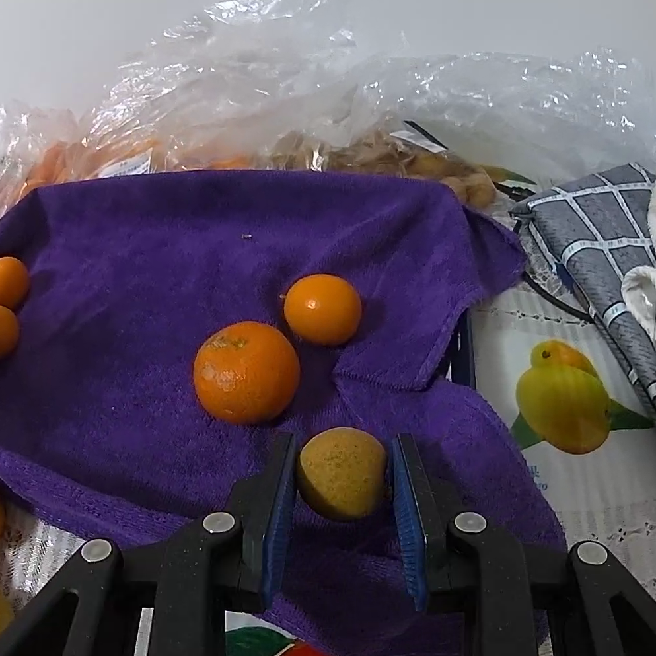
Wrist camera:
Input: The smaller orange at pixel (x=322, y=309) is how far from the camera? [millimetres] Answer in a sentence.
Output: From the viewpoint of this photo, the smaller orange at pixel (x=322, y=309) is 166 mm away.
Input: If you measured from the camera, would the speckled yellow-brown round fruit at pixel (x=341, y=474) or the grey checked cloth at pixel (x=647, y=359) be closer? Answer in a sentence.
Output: Between the speckled yellow-brown round fruit at pixel (x=341, y=474) and the grey checked cloth at pixel (x=647, y=359), the lens is nearest to the speckled yellow-brown round fruit.
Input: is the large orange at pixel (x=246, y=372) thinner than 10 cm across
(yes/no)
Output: yes
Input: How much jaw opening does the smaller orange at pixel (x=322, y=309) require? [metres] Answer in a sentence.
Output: For the smaller orange at pixel (x=322, y=309), the width is 0.034 m.
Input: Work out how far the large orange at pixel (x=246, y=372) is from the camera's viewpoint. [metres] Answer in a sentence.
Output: Measured from the camera, the large orange at pixel (x=246, y=372) is 0.140 m away.
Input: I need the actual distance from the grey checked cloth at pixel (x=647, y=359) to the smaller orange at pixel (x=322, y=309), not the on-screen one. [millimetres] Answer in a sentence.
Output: The distance of the grey checked cloth at pixel (x=647, y=359) from the smaller orange at pixel (x=322, y=309) is about 148 mm.
